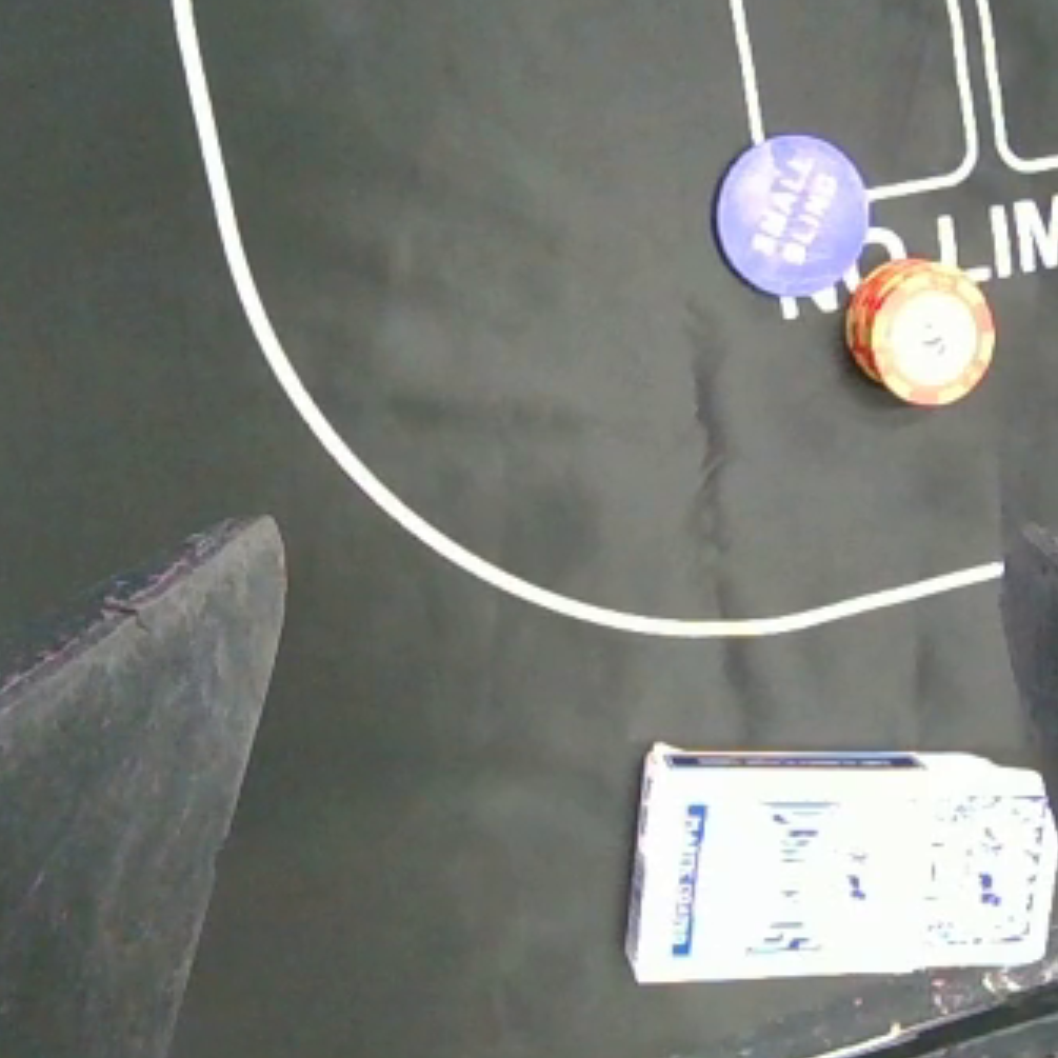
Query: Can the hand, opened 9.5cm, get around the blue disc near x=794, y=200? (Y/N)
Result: Y
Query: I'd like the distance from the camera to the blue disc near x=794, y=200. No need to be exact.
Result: around 37cm
